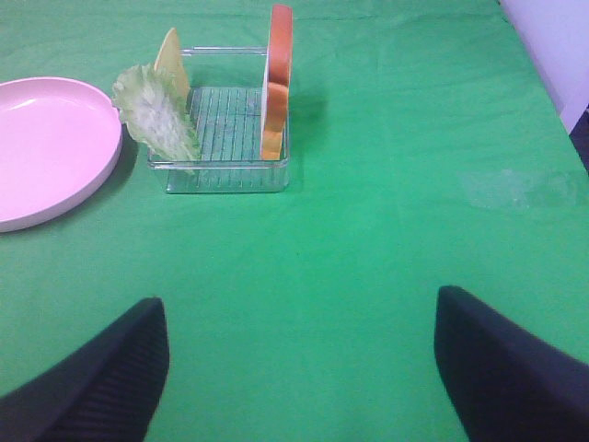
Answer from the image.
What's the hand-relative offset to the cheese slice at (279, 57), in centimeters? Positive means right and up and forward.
[-0.7, +4.9, +31.7]

